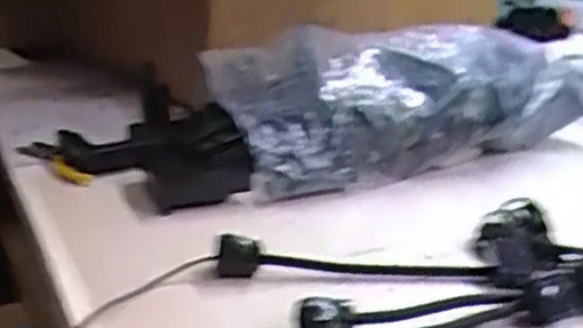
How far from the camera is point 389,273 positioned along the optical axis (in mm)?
558

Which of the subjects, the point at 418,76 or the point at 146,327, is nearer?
the point at 146,327

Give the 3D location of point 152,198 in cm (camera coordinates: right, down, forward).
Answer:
(-12.7, 3.1, 72.5)

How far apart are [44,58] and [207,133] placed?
0.341 metres

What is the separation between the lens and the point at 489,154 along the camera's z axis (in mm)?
780

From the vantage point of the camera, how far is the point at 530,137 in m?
0.789

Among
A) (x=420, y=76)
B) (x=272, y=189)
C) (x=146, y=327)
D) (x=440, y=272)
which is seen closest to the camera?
(x=146, y=327)

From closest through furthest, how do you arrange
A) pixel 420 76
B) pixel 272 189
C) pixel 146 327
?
pixel 146 327
pixel 272 189
pixel 420 76

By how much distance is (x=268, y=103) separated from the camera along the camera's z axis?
72.3 centimetres

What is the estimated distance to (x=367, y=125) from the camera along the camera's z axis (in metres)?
0.718

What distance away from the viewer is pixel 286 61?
758mm

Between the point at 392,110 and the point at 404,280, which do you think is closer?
the point at 404,280

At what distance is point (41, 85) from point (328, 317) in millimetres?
630

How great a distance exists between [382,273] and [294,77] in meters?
0.245

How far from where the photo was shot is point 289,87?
72.3cm

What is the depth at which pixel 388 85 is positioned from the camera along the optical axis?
72.5 cm

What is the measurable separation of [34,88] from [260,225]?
18.54 inches

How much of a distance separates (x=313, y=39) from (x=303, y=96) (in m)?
0.079

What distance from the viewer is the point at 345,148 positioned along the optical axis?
0.704 metres

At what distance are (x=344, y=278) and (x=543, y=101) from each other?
0.328m

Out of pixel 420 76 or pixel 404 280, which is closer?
pixel 404 280

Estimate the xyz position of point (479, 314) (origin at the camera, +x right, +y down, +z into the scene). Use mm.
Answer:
(118, 95, 507)

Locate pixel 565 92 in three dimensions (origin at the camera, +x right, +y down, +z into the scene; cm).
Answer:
(27.2, -7.2, 81.0)
